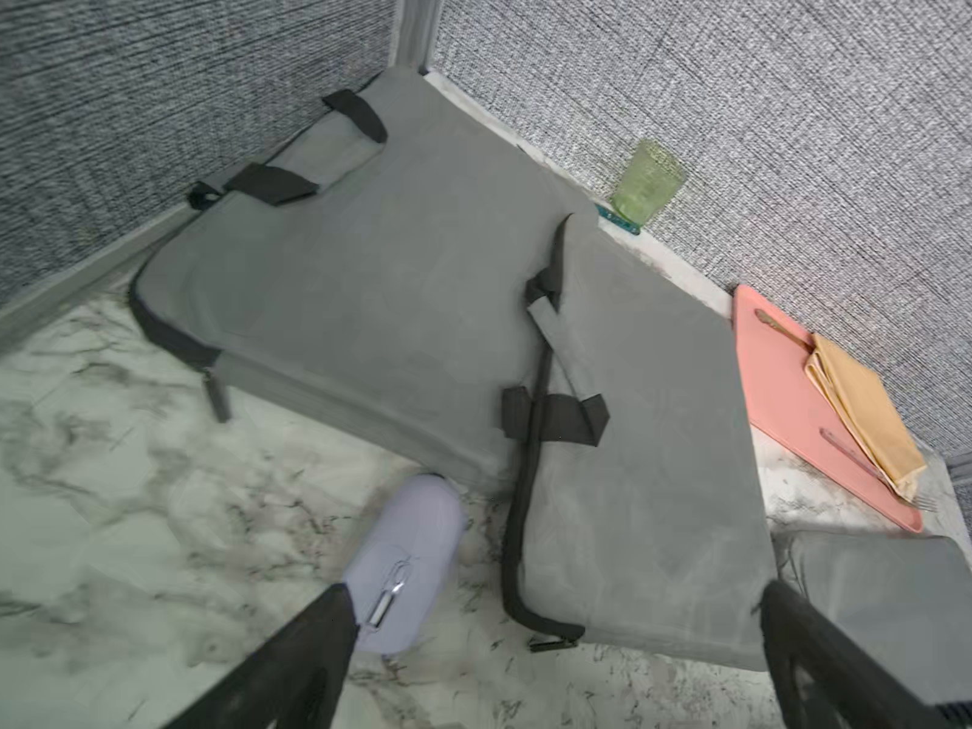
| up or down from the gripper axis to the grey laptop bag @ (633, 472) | Down. |
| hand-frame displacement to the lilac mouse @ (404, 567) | 8.3 cm to the left / 12.0 cm down / 10.4 cm forward. |
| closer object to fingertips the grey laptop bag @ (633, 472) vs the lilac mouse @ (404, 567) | The lilac mouse. |
